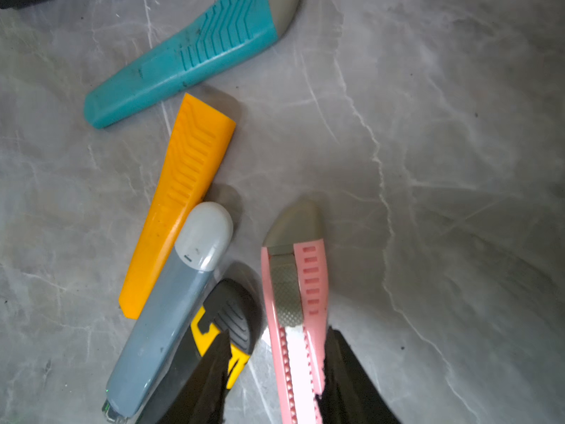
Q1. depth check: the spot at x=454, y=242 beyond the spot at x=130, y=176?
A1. no

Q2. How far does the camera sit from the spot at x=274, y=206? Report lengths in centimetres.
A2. 13.8cm

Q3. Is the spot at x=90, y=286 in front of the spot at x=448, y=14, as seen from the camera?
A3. no

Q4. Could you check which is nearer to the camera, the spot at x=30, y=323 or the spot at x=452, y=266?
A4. the spot at x=452, y=266

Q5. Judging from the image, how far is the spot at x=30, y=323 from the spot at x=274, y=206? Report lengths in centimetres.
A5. 22.2cm

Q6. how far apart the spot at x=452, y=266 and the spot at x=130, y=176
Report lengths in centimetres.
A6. 19.7cm

